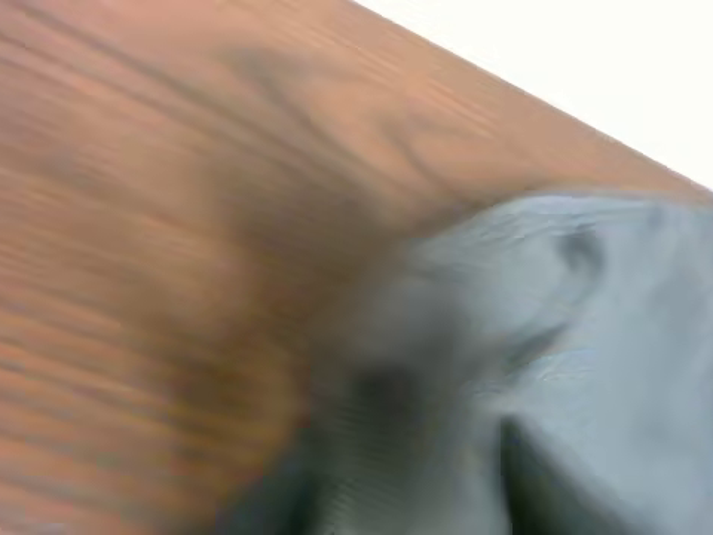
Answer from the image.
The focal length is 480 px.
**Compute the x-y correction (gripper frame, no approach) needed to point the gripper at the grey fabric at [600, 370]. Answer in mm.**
114 millimetres to the right, 107 millimetres down

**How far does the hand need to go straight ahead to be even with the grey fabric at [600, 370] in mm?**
158 millimetres

